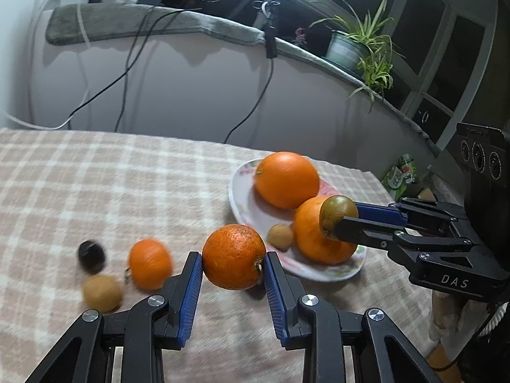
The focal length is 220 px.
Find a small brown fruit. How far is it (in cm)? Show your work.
Pixel: (280, 236)
Opposite edges: (268, 232), (293, 240)
Size in pixels = sqrt((293 - 268)^2 + (240 - 232)^2) = 26 px
Real size: about 2.6 cm
Depth = focal length * real size / size in pixels = 220 * 2.6 / 26 = 22.0 cm
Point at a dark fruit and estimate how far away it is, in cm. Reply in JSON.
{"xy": [91, 256], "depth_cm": 13.8}
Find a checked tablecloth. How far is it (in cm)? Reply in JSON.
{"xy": [56, 184], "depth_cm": 18.4}
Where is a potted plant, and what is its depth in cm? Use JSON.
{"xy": [357, 46], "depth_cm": 42.5}
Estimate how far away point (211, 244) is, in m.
0.117
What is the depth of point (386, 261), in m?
0.265
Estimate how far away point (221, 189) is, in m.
0.266
